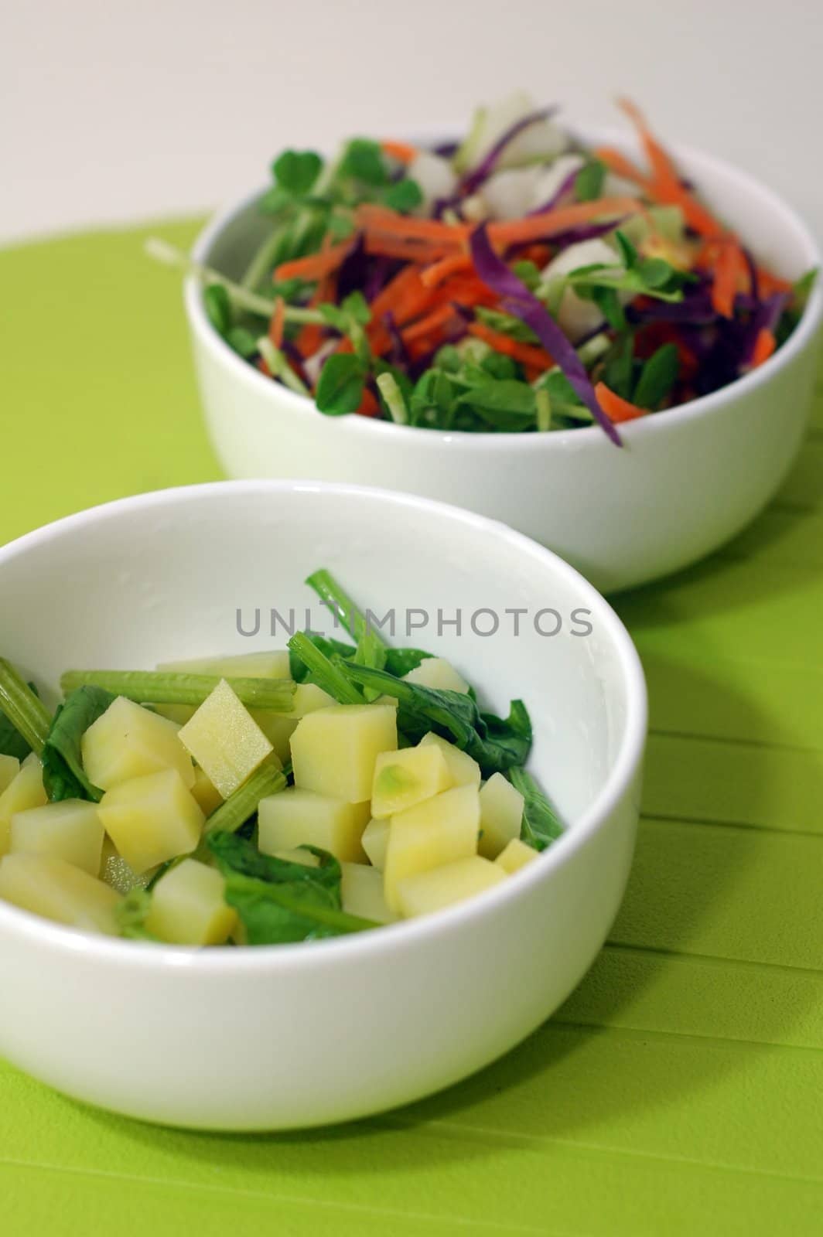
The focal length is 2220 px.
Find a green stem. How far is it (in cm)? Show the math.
Position in the image: (182, 688)
Edge pixels: (61, 680), (291, 696)
Apparent span = √((291 - 61)² + (696 - 680)²) = 231 px
True span ≈ 4.2 cm
Depth = focal length × true span / apparent span = 2220 × 4.2 / 231 = 40.4 cm
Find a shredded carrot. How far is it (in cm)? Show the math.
Position in the image: (670, 178)
Edge pixels: (619, 99), (707, 235)
Apparent span = √((707 - 619)² + (235 - 99)²) = 162 px
True span ≈ 3.8 cm
Depth = focal length × true span / apparent span = 2220 × 3.8 / 162 = 52.1 cm
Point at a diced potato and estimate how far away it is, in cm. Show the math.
Position in the image: (237, 666)
Edge pixels: (158, 667), (288, 665)
Apparent span = √((288 - 158)² + (667 - 665)²) = 130 px
True span ≈ 2.4 cm
Depth = focal length × true span / apparent span = 2220 × 2.4 / 130 = 41.0 cm
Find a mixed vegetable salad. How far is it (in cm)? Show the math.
Position in the image: (499, 282)
Edge pixels: (152, 247), (806, 292)
Apparent span = √((806 - 152)² + (292 - 247)²) = 656 px
True span ≈ 14.1 cm
Depth = focal length × true span / apparent span = 2220 × 14.1 / 656 = 47.7 cm
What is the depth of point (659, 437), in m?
0.440
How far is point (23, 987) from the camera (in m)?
0.334
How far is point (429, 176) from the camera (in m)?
0.518
